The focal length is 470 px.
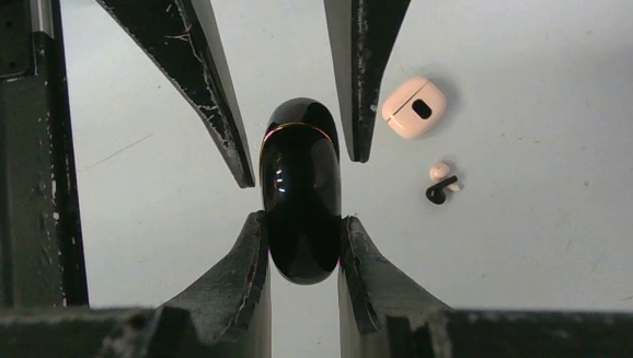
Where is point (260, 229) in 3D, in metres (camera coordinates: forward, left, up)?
(0.127, 0.015, -0.014)

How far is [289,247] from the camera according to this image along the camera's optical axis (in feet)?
0.364

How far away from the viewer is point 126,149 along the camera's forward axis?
0.426 meters

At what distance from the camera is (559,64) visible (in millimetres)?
438

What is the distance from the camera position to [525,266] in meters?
0.417

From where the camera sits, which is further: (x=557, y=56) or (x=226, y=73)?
(x=557, y=56)

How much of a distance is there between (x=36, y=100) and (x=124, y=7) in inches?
15.49

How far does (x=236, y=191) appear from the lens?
1.383 feet

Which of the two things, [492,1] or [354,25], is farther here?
[492,1]

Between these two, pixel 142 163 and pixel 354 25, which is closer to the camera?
pixel 354 25

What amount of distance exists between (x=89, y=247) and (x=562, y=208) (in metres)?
0.424

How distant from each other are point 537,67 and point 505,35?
0.042 metres

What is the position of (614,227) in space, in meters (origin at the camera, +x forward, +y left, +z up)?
(0.421, -0.267, -0.043)

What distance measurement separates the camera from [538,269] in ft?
1.366

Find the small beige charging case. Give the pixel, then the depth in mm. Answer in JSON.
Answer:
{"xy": [414, 106], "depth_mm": 409}

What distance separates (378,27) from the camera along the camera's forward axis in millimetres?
119

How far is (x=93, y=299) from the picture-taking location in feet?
1.350

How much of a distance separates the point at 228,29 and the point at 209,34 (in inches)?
13.45

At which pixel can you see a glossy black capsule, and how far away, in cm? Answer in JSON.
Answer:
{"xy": [303, 194], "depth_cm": 12.7}
